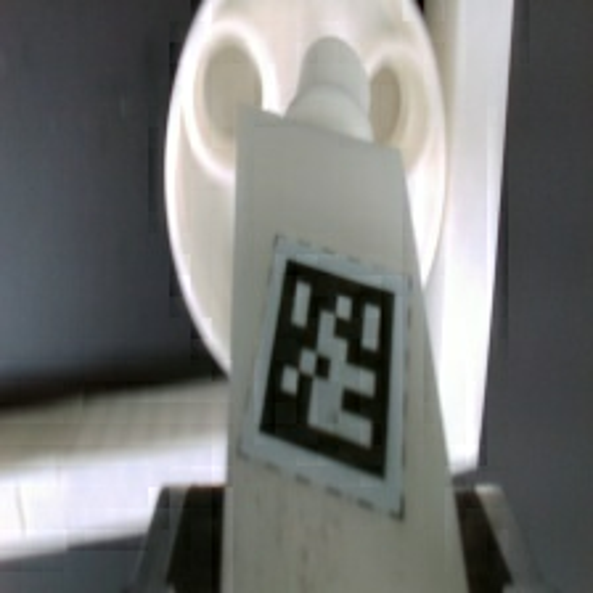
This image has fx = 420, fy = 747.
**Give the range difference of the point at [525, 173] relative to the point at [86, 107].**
~2.7 centimetres

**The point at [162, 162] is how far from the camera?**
~17.2 centimetres

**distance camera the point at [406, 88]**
~16.2 centimetres

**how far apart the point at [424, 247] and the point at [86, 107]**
~13.5 centimetres

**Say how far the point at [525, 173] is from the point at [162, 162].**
~16.0 centimetres

